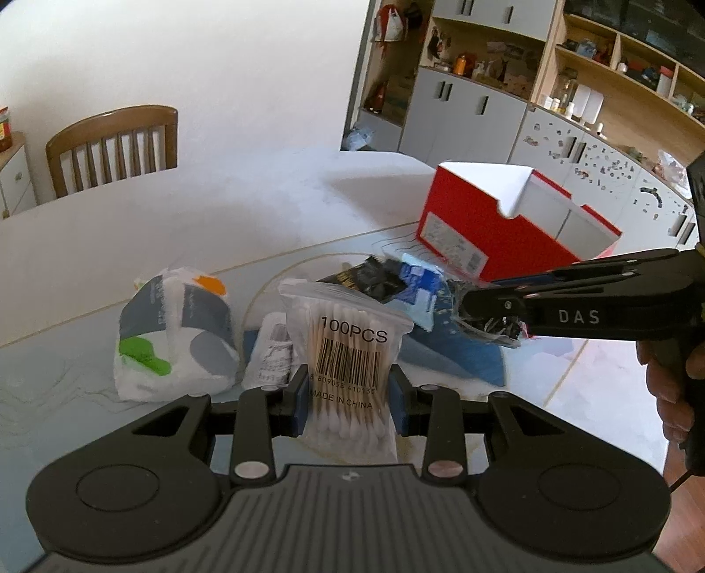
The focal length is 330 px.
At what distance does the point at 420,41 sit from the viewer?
6.976 ft

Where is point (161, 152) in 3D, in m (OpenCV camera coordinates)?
(-0.633, -0.504, 0.904)

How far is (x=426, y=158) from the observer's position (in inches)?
95.54

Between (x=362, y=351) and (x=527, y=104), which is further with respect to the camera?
(x=527, y=104)

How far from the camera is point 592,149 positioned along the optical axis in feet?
4.660

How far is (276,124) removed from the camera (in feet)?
3.640

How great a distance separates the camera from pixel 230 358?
0.234 metres

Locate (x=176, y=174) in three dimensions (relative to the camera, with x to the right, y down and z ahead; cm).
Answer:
(-29.4, -21.7, 47.8)

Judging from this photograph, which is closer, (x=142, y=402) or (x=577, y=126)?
(x=142, y=402)

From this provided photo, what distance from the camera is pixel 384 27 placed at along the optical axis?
217.3 cm

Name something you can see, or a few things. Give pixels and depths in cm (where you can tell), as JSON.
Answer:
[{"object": "desk", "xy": [132, 229], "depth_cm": 35.6}, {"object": "blue-and-white sachet", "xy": [417, 282]}]

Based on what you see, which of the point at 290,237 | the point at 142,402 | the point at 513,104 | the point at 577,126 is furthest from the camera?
the point at 513,104

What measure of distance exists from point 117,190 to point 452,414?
0.563 m

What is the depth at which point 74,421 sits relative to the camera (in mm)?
177

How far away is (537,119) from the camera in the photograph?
64.08 inches

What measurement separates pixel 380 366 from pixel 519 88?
2.482 m

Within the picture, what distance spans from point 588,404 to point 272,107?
125.1cm
